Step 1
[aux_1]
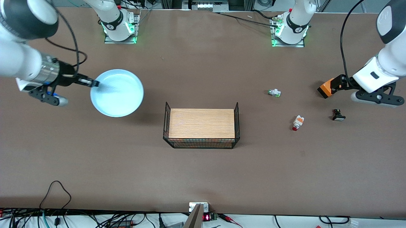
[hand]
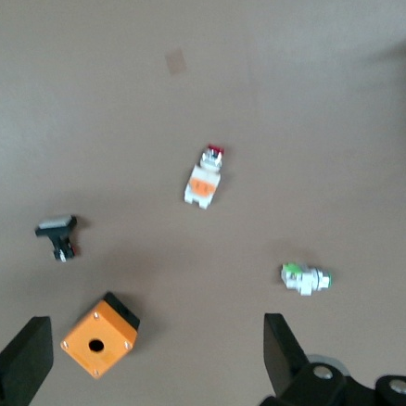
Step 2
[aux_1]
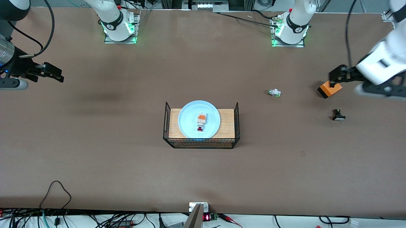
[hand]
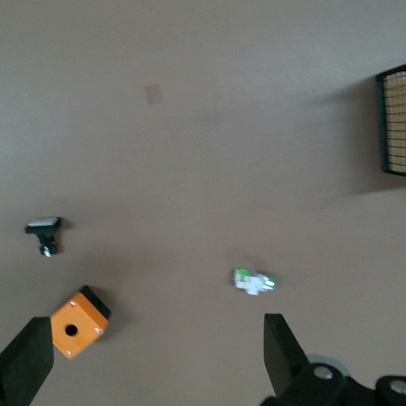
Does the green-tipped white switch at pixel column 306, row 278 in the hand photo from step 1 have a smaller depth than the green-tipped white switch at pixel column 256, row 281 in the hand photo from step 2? yes
